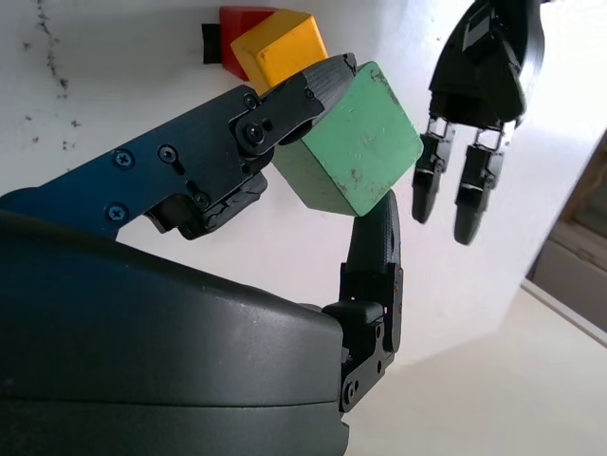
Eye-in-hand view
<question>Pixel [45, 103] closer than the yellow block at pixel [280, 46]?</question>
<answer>no</answer>
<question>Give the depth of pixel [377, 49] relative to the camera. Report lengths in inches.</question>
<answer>14.2in</answer>
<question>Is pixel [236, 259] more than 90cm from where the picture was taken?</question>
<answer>no</answer>
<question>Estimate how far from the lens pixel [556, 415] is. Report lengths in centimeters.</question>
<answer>85.8cm</answer>
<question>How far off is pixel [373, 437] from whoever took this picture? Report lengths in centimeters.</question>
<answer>76.1cm</answer>
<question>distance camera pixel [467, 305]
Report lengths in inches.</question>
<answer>28.3in</answer>
